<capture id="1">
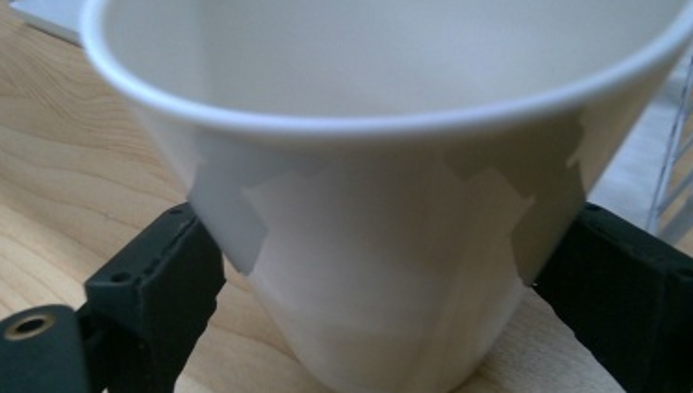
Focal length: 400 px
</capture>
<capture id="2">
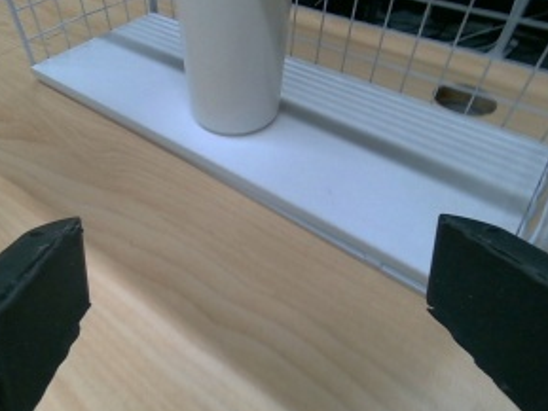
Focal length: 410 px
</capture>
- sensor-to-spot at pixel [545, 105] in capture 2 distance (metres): 0.36
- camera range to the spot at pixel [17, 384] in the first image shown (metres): 0.05
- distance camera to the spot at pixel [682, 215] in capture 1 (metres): 0.10
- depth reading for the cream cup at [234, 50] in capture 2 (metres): 0.24
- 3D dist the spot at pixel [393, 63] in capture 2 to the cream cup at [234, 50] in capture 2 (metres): 0.22
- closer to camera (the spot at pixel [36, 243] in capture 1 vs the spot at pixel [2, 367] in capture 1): spot at pixel [2, 367] in capture 1
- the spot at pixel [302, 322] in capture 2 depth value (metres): 0.21
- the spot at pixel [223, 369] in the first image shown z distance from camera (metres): 0.12
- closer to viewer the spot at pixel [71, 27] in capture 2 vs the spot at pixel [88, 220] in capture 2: spot at pixel [88, 220] in capture 2
